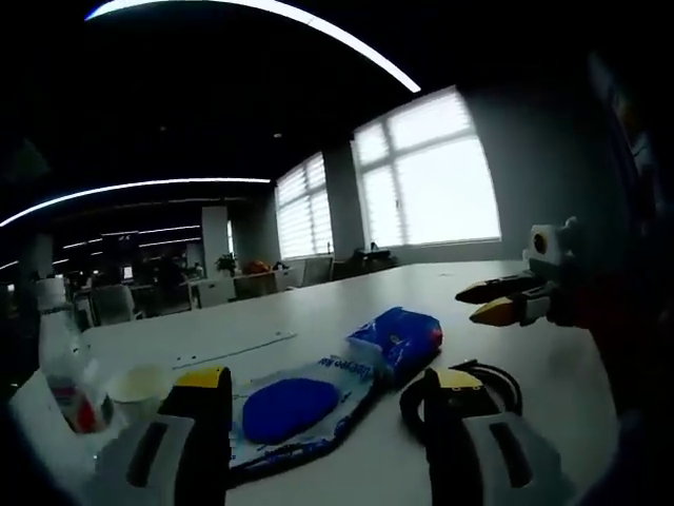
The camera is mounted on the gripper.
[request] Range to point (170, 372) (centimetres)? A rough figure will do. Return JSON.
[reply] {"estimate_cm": 28}
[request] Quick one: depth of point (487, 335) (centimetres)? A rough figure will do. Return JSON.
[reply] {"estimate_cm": 32}
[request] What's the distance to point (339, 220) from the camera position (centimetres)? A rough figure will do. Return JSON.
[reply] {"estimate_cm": 373}
